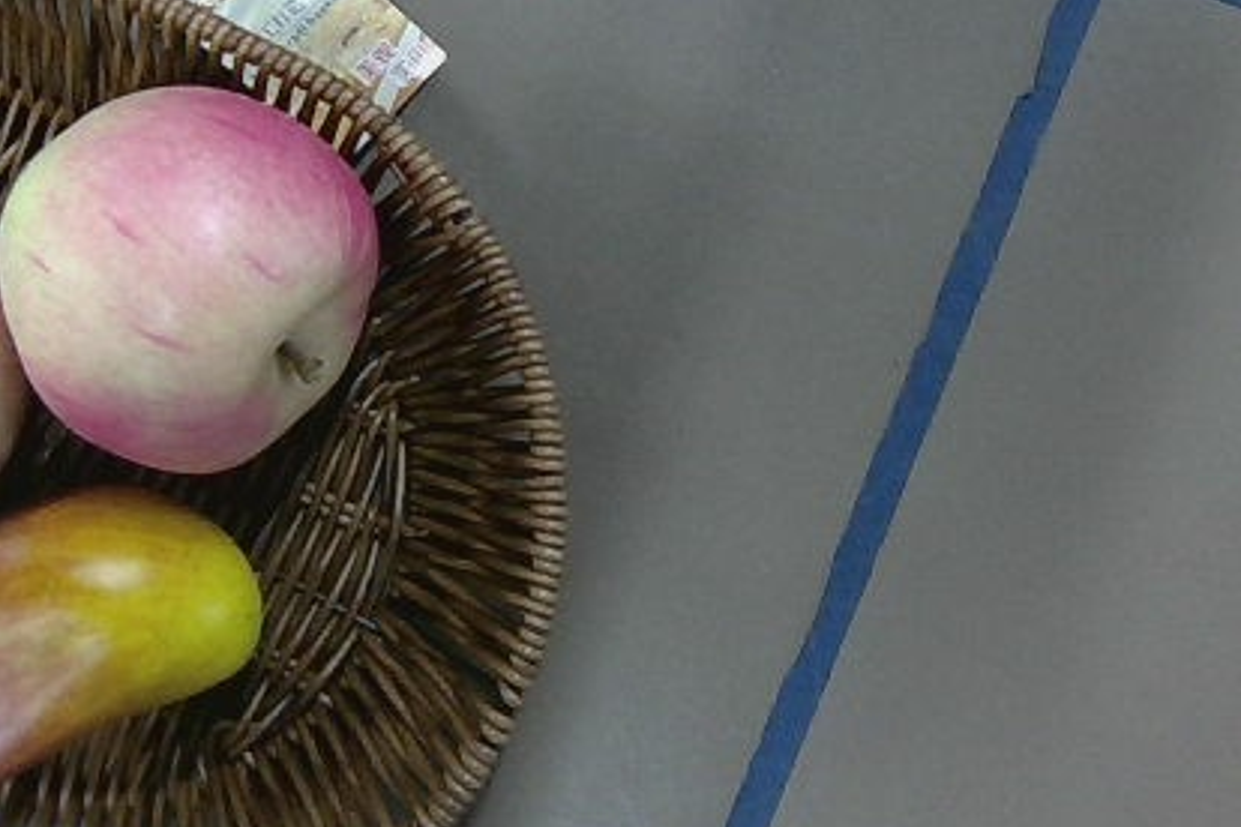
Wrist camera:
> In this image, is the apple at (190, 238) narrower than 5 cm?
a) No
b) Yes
a) No
